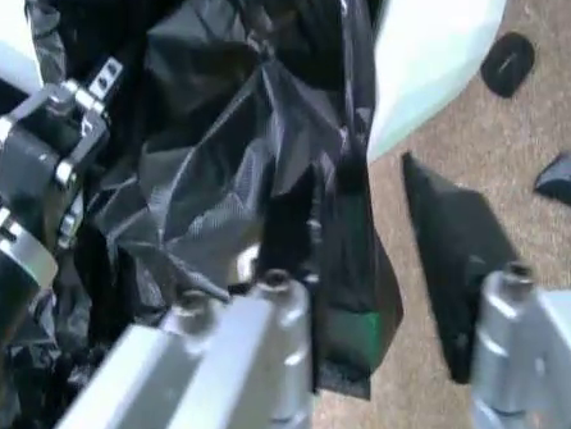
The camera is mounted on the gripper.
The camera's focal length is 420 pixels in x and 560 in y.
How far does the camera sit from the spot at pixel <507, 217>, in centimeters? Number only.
45.0
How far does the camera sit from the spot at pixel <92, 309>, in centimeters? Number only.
77.7
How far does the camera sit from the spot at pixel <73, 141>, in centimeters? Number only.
23.4
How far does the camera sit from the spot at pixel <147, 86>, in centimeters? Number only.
27.8
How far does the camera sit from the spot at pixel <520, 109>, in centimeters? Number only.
47.0
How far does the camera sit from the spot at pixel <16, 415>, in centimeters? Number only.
72.6
